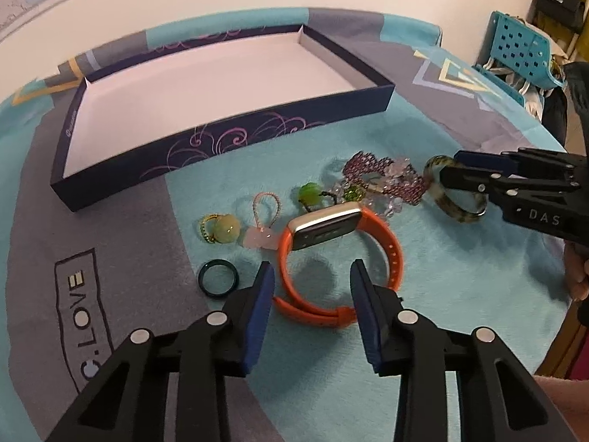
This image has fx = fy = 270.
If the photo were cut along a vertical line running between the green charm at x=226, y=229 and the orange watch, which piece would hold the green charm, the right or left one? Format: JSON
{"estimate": "left"}
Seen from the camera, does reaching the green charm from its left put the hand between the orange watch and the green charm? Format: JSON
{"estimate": "no"}
